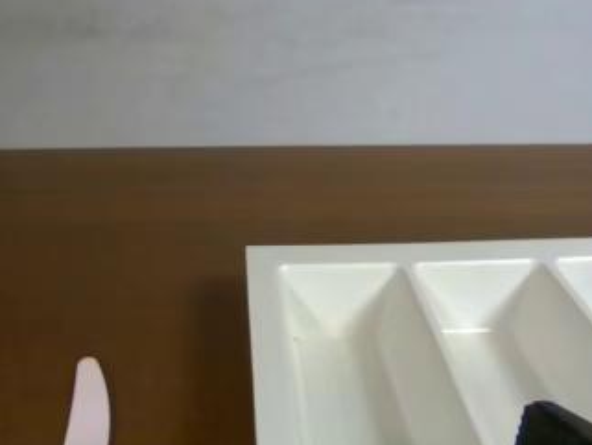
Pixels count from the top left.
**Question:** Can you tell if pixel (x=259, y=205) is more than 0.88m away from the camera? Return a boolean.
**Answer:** False

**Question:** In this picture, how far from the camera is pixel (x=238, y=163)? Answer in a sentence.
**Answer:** It's roughly 0.580m from the lens.

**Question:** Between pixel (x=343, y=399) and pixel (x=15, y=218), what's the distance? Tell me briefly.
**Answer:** roughly 0.311m

